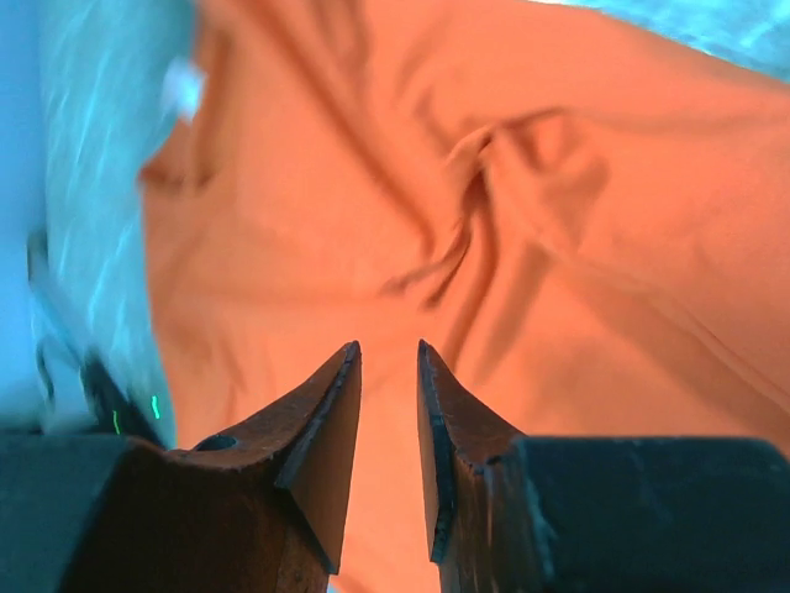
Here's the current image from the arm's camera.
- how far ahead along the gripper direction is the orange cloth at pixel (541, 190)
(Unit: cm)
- 5.5 cm in the pointing direction.
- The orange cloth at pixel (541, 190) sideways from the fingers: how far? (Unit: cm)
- Maybe 5.3 cm right.
